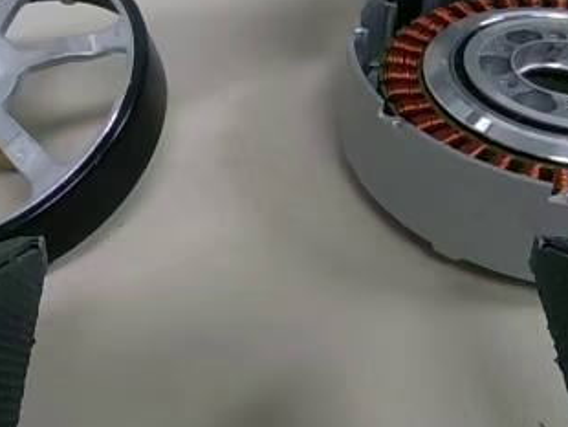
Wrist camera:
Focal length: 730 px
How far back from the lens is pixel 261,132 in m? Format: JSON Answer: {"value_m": 0.181}
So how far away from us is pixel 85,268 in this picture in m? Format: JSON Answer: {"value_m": 0.151}
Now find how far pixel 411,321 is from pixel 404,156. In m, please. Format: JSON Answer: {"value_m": 0.032}
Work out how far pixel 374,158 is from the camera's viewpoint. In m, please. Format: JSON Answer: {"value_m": 0.152}
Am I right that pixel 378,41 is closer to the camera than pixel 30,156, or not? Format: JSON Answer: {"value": false}
